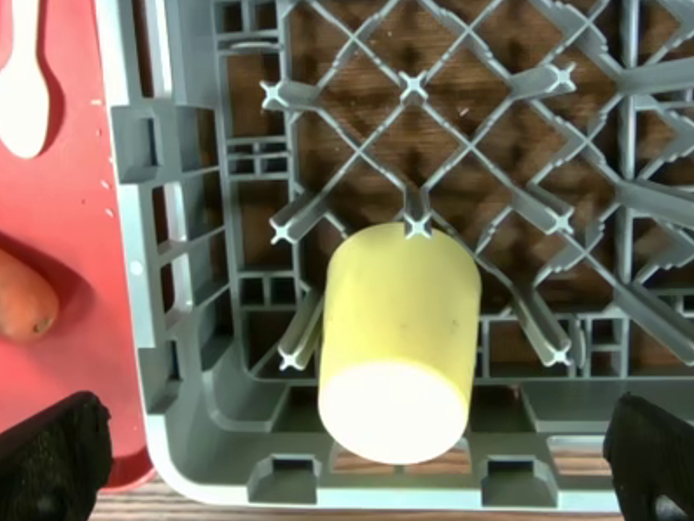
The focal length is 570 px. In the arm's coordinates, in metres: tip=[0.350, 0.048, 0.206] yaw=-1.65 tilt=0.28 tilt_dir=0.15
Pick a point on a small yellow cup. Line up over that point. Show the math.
Small yellow cup: pixel (397, 336)
Where the gripper would land: (381, 242)
Error right in the picture ≈ 0.007 m
Error up in the picture ≈ -0.028 m
Picture right, in the arm's axes = (cos(yaw), sin(yaw)) = (cos(-1.65), sin(-1.65)) = (-0.079, -0.997)
Picture up, in the arm's axes = (-sin(yaw), cos(yaw)) = (0.997, -0.079)
Move = error right × picture right + error up × picture up = 0.007 × (-0.079, -0.997) + (-0.028) × (0.997, -0.079) = (-0.028, -0.005) m
Goal = tip + move = (0.350, 0.048) + (-0.028, -0.005) = (0.322, 0.043) m
Distance to move = √((-0.028)² + (-0.005)²) = 0.028 m
Lined up before the move (within 0.02 m)? 0.028 ≥ 0.02, so no
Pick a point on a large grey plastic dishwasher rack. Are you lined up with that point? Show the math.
Large grey plastic dishwasher rack: pixel (131, 215)
Where the gripper would land: (381, 242)
Error right in the picture ≈ -0.094 m
Error up in the picture ≈ 0.015 m
Picture right, in the arm's axes = (cos(yaw), sin(yaw)) = (cos(-1.65), sin(-1.65)) = (-0.079, -0.997)
Picture up, in the arm's axes = (-sin(yaw), cos(yaw)) = (0.997, -0.079)
Move = error right × picture right + error up × picture up = -0.094 × (-0.079, -0.997) + 0.015 × (0.997, -0.079) = (0.022, 0.093) m
Goal = tip + move = (0.350, 0.048) + (0.022, 0.093) = (0.372, 0.141) m
Distance to move = √(0.022² + 0.093²) = 0.096 m
Lined up (within 0.02 m)? 0.096 ≥ 0.02, so no
